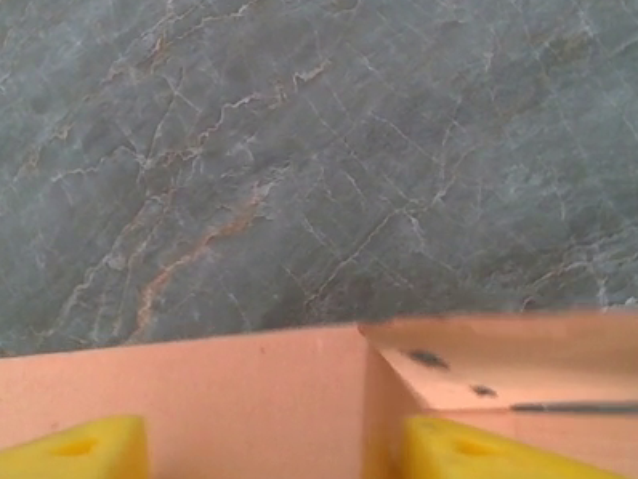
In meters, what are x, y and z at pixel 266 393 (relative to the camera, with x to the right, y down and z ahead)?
(-0.008, 0.023, 0.095)

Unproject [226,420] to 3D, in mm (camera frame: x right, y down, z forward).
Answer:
(-14, 27, 95)

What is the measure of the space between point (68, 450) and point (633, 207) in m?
0.180

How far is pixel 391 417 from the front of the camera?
0.094m

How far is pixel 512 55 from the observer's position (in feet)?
0.696

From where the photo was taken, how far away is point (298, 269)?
246 millimetres

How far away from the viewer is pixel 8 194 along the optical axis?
31.1cm

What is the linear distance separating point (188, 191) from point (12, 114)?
0.119 metres

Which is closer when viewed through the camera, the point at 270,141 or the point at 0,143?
the point at 270,141

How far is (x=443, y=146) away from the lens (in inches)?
8.75

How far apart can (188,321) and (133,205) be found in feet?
0.192

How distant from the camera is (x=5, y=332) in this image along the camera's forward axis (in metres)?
0.313

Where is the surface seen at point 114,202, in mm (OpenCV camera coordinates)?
(-94, -17, 282)

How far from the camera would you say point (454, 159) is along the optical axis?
0.221 metres

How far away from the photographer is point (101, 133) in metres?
0.285

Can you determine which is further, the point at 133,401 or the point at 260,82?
the point at 260,82

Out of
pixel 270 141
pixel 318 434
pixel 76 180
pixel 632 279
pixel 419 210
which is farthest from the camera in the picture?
pixel 76 180

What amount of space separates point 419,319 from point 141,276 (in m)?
0.125

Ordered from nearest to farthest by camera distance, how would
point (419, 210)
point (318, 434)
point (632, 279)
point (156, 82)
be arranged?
point (318, 434) → point (632, 279) → point (419, 210) → point (156, 82)

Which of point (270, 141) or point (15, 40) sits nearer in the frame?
point (270, 141)

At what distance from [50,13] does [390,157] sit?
0.630 feet

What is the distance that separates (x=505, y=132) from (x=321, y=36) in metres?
0.079

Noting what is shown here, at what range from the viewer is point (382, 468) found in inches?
3.48
